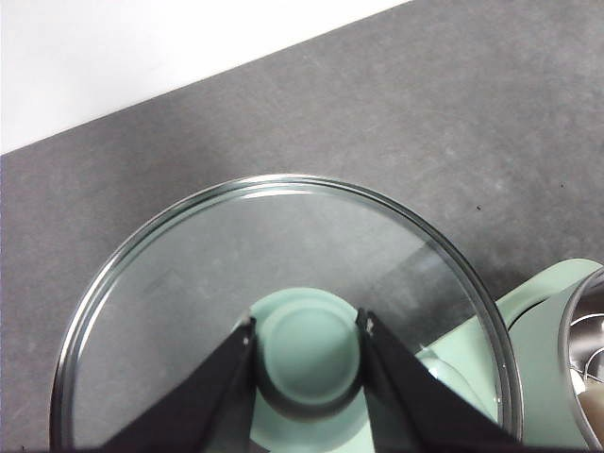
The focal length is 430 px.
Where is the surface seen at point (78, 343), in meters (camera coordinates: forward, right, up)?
(0.143, -0.077, -0.039)

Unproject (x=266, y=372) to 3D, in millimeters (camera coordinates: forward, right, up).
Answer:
(104, -10, -35)

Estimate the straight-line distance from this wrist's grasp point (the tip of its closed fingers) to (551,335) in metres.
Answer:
0.21

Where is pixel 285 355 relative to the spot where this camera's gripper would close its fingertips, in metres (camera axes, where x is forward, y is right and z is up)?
(-0.017, -0.007, -0.002)

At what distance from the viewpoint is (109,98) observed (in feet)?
1.47

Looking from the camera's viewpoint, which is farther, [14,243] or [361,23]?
[361,23]

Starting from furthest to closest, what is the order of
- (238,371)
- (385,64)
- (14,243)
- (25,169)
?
(385,64)
(25,169)
(14,243)
(238,371)

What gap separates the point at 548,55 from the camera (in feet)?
1.83

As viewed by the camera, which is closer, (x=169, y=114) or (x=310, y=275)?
(x=310, y=275)

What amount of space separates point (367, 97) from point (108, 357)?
381 millimetres

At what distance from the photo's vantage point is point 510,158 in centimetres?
48.1

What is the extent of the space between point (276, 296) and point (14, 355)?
0.34 m

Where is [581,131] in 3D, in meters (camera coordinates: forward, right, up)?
(0.506, 0.320, 0.112)

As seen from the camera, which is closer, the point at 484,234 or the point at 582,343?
the point at 582,343

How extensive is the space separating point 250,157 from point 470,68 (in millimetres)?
301

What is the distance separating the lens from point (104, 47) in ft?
1.29

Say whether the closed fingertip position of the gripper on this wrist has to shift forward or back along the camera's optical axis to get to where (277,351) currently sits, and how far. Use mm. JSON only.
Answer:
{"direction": "back", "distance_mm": 17}

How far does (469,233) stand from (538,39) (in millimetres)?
320

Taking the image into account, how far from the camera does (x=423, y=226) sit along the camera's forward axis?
6.86 inches

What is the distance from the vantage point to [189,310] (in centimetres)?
38.5

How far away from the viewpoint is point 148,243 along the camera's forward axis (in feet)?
0.52

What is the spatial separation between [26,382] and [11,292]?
0.268 feet

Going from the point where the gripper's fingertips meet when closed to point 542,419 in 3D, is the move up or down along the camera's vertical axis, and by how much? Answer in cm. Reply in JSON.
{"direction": "down", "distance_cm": 9.1}

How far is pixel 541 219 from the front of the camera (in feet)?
1.48

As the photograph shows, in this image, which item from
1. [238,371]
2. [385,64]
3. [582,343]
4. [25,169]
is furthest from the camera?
[385,64]

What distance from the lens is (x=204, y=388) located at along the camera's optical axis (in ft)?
0.28

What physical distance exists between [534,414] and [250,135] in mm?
359
